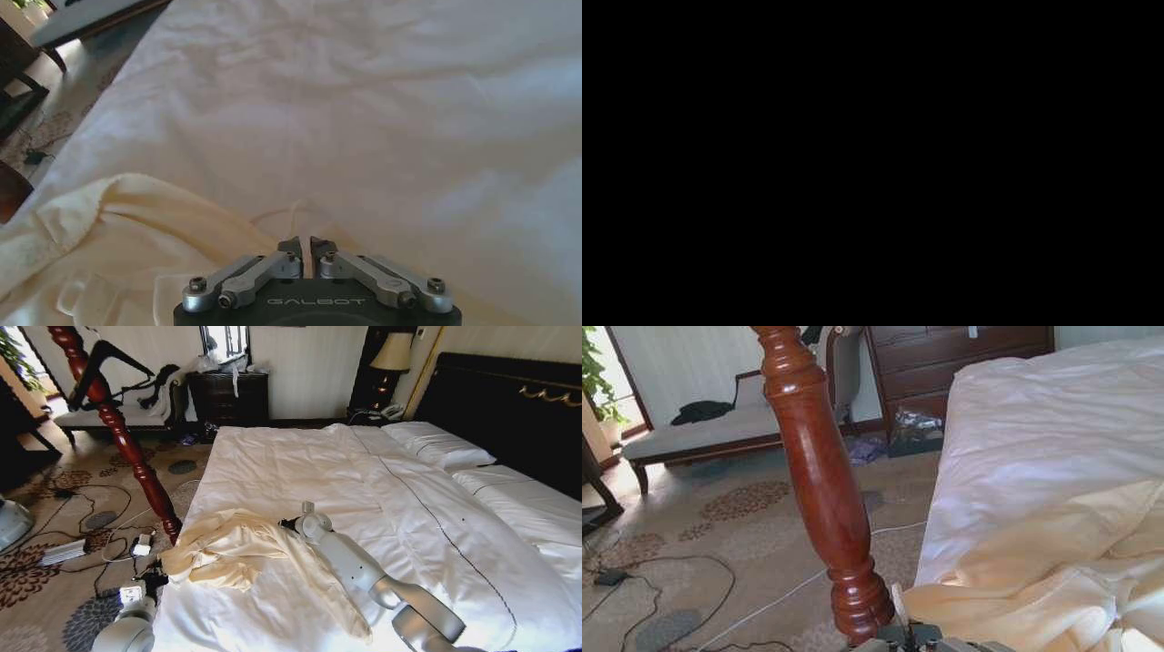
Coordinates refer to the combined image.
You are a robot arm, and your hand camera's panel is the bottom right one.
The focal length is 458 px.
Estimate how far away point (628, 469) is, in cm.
442.2
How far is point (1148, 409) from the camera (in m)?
0.816
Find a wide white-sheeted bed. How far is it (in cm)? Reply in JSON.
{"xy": [1062, 420], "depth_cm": 87.2}
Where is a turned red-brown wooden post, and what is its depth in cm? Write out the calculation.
Pixel: (809, 454)
Edge pixels: (784, 446), (838, 429)
Apparent size = sqrt((838 - 784)**2 + (446 - 429)**2) = 57 px
True size ~ 7.8 cm
Depth = focal length * true size / apparent size = 458 * 7.8 / 57 = 62.7 cm
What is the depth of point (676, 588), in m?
1.973
